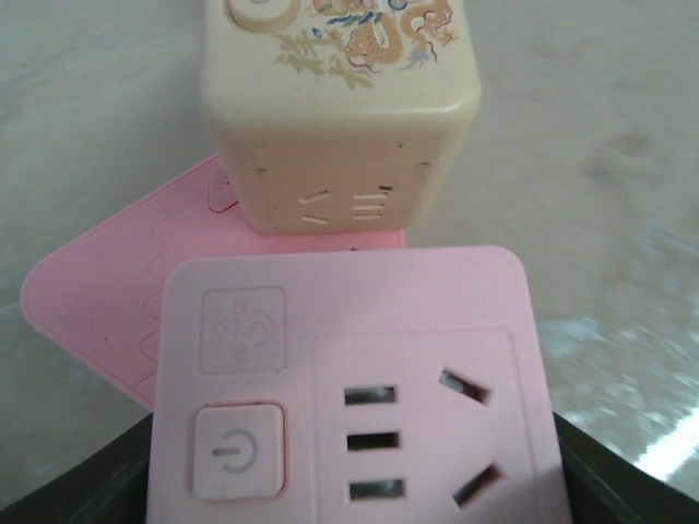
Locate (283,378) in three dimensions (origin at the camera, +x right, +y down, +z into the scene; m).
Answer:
(-0.010, 0.017, 0.064)

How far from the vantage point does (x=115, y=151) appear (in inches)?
7.45

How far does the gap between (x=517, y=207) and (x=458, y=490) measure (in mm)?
131

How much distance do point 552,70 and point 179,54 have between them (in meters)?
0.169

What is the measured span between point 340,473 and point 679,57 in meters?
0.219

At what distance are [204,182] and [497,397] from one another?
4.45 inches

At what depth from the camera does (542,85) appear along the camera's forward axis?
18.1cm

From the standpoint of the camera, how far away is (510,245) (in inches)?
6.52

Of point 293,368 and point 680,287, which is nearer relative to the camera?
point 293,368

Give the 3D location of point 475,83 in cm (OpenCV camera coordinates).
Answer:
(2.5, -3.7, 8.6)

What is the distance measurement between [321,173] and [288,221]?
26 mm

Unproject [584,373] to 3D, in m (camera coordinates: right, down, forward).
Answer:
(0.084, 0.040, 0.152)

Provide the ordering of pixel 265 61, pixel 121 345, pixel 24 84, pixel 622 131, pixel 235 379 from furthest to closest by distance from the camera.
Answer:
pixel 24 84, pixel 622 131, pixel 121 345, pixel 265 61, pixel 235 379

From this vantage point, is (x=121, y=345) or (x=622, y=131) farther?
(x=622, y=131)

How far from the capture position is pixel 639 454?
0.145m

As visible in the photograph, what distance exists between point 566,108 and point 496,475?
166mm

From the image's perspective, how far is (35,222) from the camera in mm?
183

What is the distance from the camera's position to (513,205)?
169 millimetres

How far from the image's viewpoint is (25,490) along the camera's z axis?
0.513 ft

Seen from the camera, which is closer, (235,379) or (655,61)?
(235,379)

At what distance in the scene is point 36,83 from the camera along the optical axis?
20.2cm

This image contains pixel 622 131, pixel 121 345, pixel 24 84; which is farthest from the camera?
pixel 24 84

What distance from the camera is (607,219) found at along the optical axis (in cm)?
16.5
